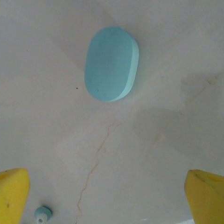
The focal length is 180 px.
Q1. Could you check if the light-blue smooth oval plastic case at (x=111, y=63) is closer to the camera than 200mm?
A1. Yes

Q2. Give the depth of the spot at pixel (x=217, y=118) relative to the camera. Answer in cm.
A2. That's 14.0cm.

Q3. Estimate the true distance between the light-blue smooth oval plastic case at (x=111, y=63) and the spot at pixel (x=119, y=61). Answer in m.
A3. Straight line: 0.007m.

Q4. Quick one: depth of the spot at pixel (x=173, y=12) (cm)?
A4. Close to 14.3cm.

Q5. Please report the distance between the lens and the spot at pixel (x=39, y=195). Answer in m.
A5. I'd estimate 0.230m.

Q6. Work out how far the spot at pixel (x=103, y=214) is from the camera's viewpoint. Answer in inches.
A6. The camera is 7.6in from the spot at pixel (x=103, y=214).

